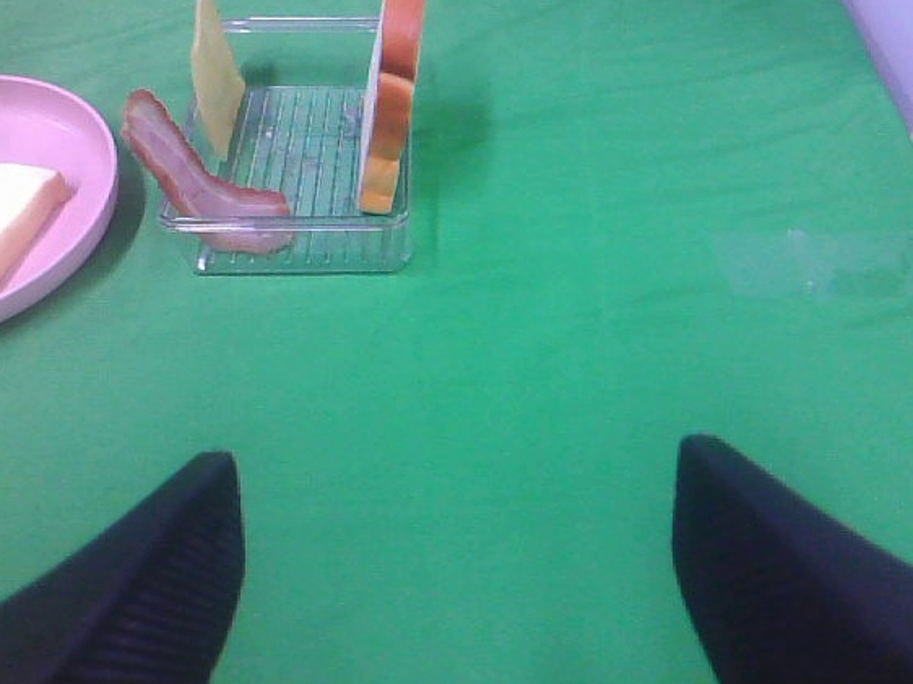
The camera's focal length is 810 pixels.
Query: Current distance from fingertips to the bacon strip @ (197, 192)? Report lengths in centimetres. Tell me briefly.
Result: About 36.5 cm.
